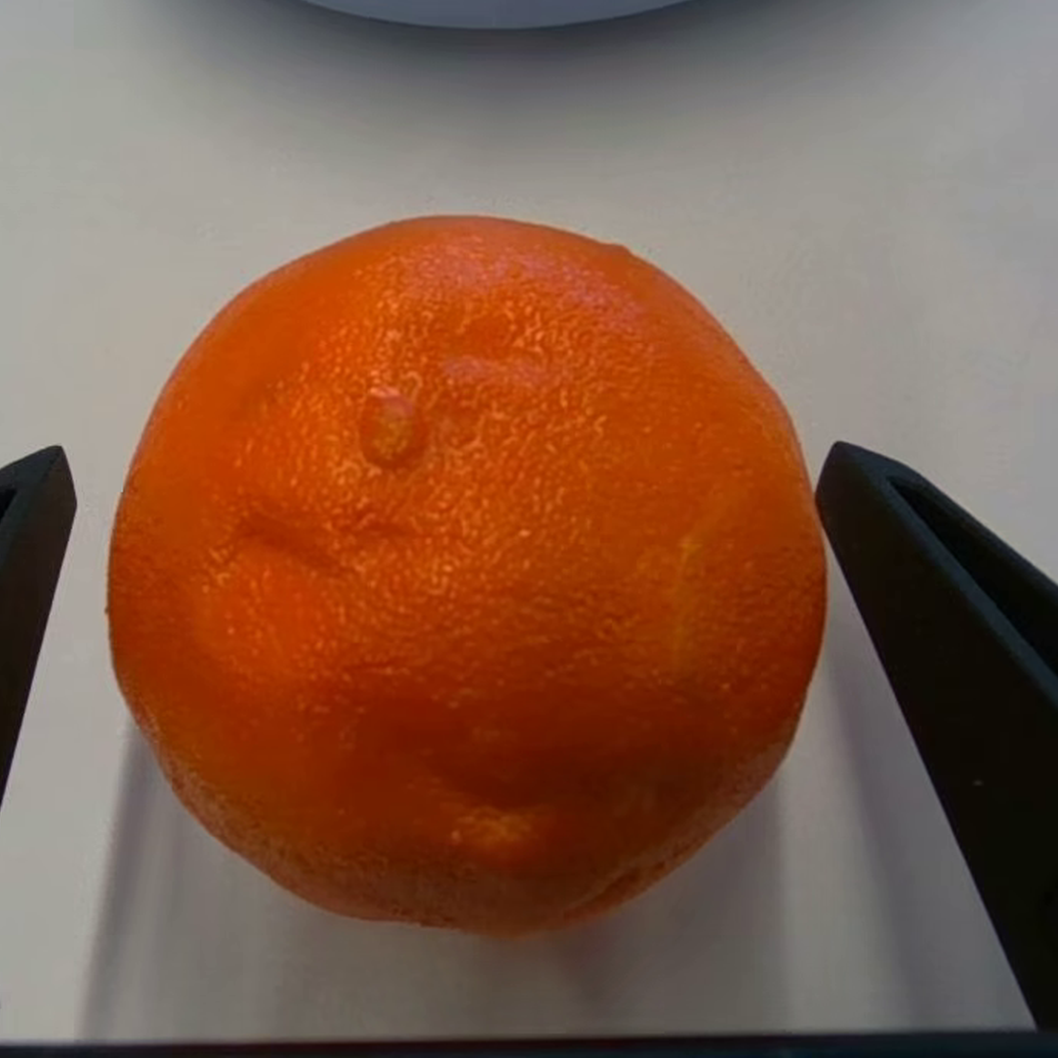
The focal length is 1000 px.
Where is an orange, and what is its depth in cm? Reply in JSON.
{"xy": [468, 568], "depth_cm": 7.7}
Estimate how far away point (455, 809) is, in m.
0.080
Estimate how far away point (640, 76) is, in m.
0.182
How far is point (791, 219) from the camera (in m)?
0.167
